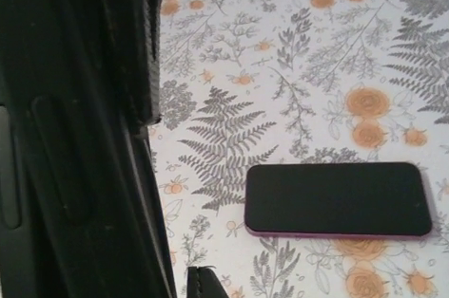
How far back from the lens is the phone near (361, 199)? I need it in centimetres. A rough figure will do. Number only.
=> 34
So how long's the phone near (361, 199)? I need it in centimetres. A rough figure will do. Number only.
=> 15
